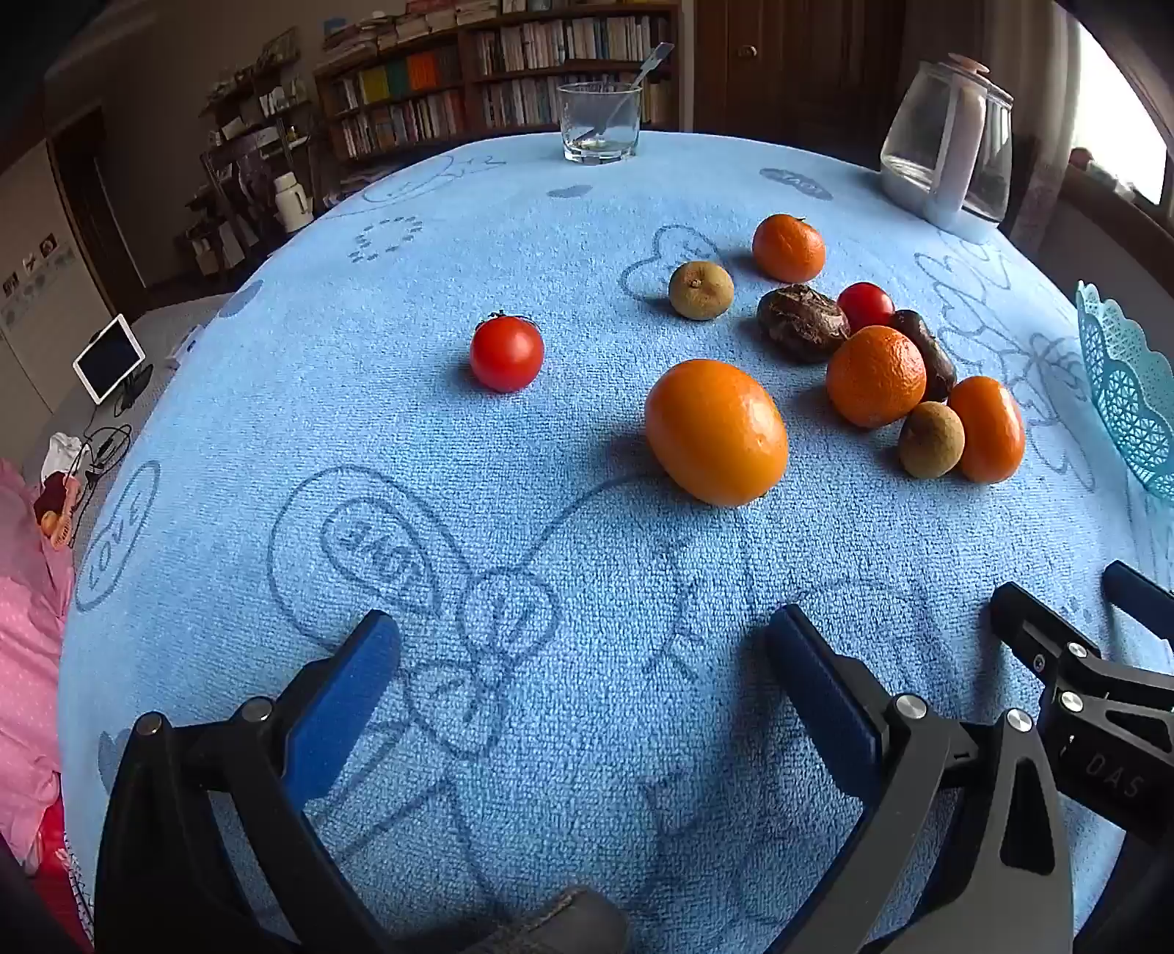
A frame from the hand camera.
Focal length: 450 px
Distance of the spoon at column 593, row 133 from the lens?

31.3 cm

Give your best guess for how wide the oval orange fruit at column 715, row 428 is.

4.2 cm

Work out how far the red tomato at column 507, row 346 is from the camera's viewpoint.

14.5 cm

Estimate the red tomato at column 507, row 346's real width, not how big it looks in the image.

2.5 cm

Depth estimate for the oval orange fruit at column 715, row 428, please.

10.8 cm

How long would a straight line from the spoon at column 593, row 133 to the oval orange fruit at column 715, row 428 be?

36.2 cm

